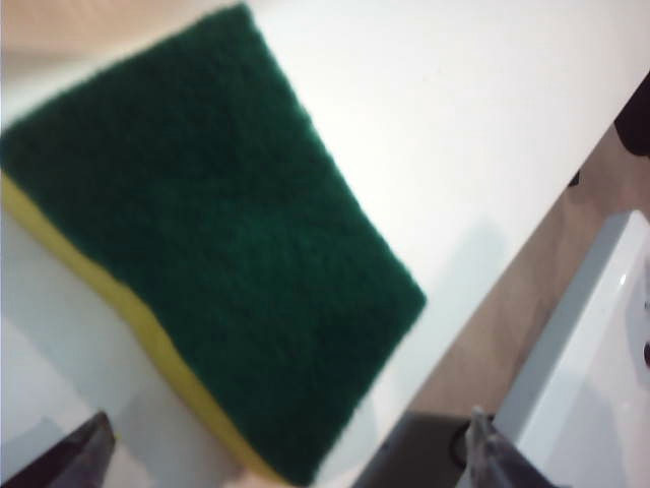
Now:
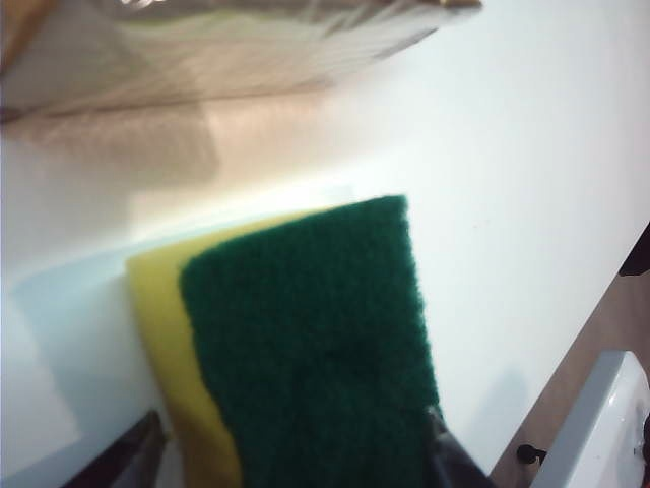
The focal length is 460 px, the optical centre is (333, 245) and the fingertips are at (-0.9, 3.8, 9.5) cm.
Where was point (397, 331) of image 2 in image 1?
[292, 152]
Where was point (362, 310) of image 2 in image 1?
[236, 140]
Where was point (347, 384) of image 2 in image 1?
[256, 216]
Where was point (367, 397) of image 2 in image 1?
[283, 222]
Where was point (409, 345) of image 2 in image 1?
[311, 160]
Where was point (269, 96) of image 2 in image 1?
out of view
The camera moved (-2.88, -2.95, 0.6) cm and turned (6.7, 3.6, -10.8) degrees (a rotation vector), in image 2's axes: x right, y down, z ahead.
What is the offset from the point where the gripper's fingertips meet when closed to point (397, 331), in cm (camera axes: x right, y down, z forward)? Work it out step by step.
In image 1: (292, 152)
Lens distortion: small
With the camera's turn undone = (292, 152) rotated by (-6.7, -3.6, 10.8) degrees = (277, 198)
Disparity in y = 198 − 331 = -133 px
Pixels from centre = 198 − 245 = -47 px
Depth = (focal length × move down − pixels from centre × move ahead) ÷ disparity = (460 × (-2.95) − (-47) × 0.6) ÷ (-133) = (-1357 − (-28.2)) ÷ (-133) = -1328.8 ÷ (-133) = 10.0 cm
Right of the camera = (x − centre x) × depth ÷ focal length = (397 − 333) × 10.0 ÷ 460 = 1.4 cm
Down from the camera = (y − centre y) × depth ÷ focal length = (331 − 245) × 10.0 ÷ 460 = 1.9 cm
Offset = (right, down, depth) − fingertips = (1.4, 1.9, 10.0) − (-0.9, 3.8, 9.5) = (2.3, -1.9, 0.5) cm
Between the fingers? maybe
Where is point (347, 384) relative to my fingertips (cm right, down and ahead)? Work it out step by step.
In image 1: (256, 216)
Lens distortion: small
With the camera's turn undone = (256, 216) rotated by (-6.7, -3.6, 10.8) degrees = (228, 253)
Disparity in y = 253 − 384 = -131 px
Pixels from centre = 253 − 245 = 8 px
Depth = (focal length × move down − pixels from centre × move ahead) ÷ disparity = (460 × (-2.95) − 8 × 0.6) ÷ (-131) = (-1357 − 4.8) ÷ (-131) = -1361.8 ÷ (-131) = 10.4 cm
Right of the camera = (x − centre x) × depth ÷ focal length = (347 − 333) × 10.4 ÷ 460 = 0.3 cm
Down from the camera = (y − centre y) × depth ÷ focal length = (384 − 245) × 10.4 ÷ 460 = 3.1 cm
Offset = (right, down, depth) − fingertips = (0.3, 3.1, 10.4) − (-0.9, 3.8, 9.5) = (1.2, -0.7, 0.9) cm
Between the fingers? maybe
